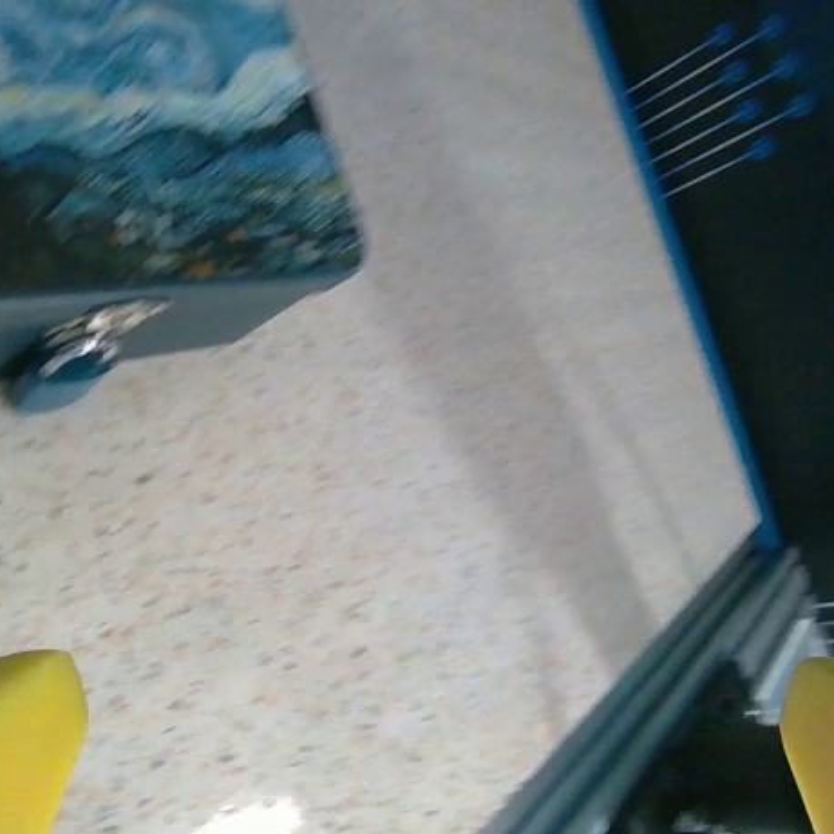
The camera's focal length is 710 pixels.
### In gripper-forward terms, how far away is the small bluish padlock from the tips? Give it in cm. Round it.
12

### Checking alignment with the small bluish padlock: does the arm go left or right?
left

